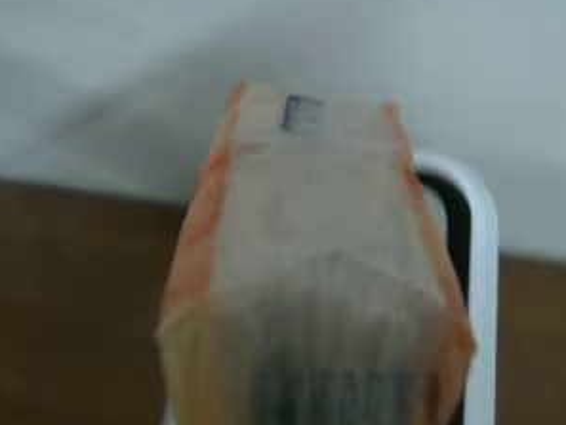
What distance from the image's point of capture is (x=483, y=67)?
0.198 metres

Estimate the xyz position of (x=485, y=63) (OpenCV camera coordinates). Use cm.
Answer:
(6.6, -4.8, 19.6)

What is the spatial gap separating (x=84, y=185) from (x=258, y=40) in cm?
16.3

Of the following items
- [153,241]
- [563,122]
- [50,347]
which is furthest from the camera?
[153,241]

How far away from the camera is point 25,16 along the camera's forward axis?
248 mm

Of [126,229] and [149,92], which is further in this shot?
[126,229]

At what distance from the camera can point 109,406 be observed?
0.259 m

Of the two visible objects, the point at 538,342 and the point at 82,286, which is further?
the point at 82,286

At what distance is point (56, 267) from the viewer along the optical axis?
1.020 feet

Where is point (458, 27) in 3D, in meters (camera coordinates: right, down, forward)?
(0.055, -0.058, 0.189)

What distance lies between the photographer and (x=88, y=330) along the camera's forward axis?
0.932 feet

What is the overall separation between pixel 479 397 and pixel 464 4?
0.368 feet

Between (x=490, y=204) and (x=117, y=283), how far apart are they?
0.185 metres

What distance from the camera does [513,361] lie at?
9.41 inches

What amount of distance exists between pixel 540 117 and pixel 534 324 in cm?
8.7

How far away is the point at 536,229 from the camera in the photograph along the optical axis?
251 mm

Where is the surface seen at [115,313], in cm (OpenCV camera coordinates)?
(-7.6, 4.5, 28.7)

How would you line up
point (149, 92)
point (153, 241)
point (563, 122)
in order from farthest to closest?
point (153, 241) > point (149, 92) > point (563, 122)

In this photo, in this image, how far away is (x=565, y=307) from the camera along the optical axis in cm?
24.7

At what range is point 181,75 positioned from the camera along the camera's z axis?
246 mm

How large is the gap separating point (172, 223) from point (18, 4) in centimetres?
12.4

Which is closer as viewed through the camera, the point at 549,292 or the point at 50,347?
the point at 549,292
